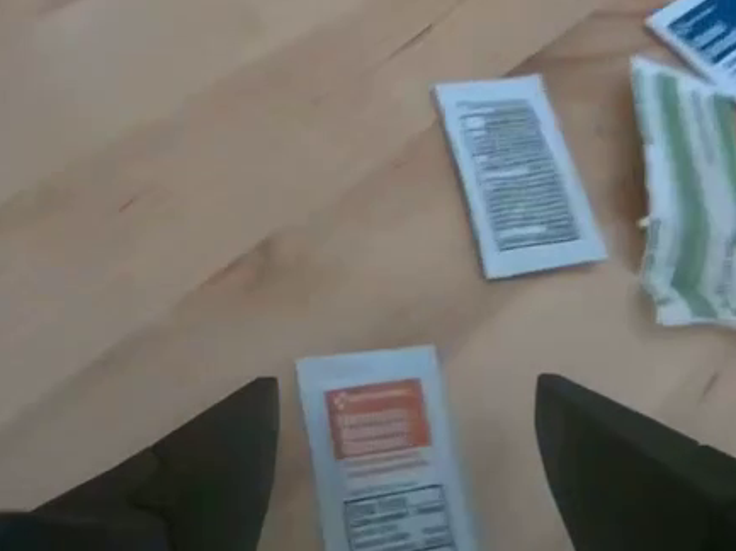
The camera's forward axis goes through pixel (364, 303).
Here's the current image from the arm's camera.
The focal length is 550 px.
Input: Quick one: the greenish strip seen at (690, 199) relative to the gripper fingertips, in metres, axes x right, y down, z forward?
Output: [0.078, -0.046, 0.036]
Input: Output the position of the orange label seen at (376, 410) minus the position of the fingertips, along camera axes x right, y down, z forward, in metres.
Output: [-0.007, 0.005, 0.011]
